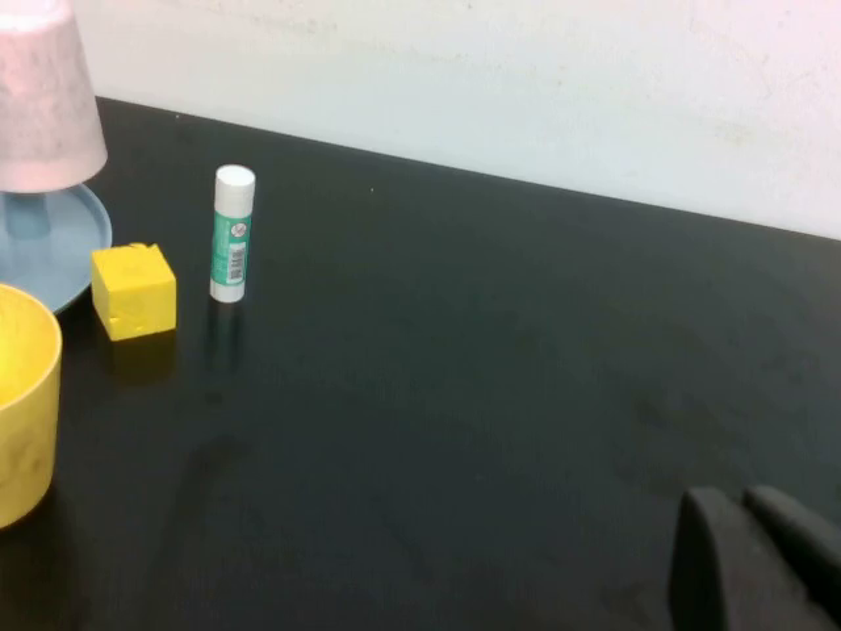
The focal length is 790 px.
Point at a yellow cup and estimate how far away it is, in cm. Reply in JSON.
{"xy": [30, 331], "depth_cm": 29.4}
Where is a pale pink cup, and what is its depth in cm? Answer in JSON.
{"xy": [50, 130], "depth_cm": 36.0}
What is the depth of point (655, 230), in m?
0.577
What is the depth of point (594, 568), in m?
0.351
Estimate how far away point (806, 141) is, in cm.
57.4
